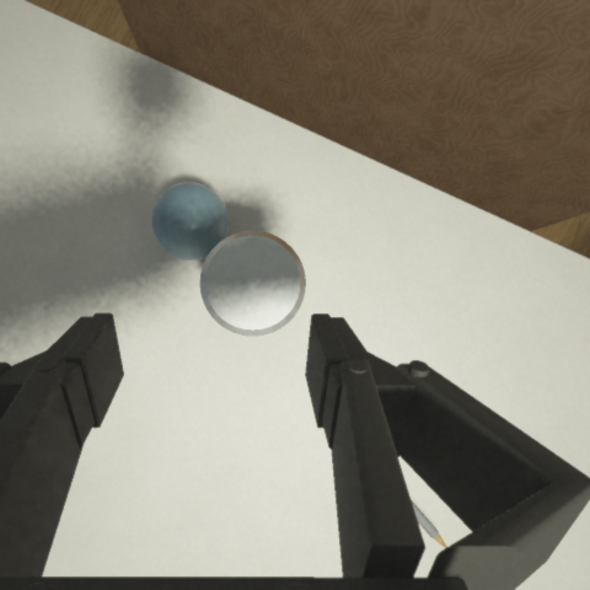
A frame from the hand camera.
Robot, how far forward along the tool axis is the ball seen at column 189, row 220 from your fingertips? ~17.7 centimeters
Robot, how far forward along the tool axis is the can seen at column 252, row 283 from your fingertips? ~9.9 centimeters
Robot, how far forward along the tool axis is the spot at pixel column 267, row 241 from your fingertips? ~11.2 centimeters
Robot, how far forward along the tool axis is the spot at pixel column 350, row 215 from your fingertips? ~24.1 centimeters
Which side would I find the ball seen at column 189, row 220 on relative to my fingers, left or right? Left
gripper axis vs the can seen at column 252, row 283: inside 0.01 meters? No
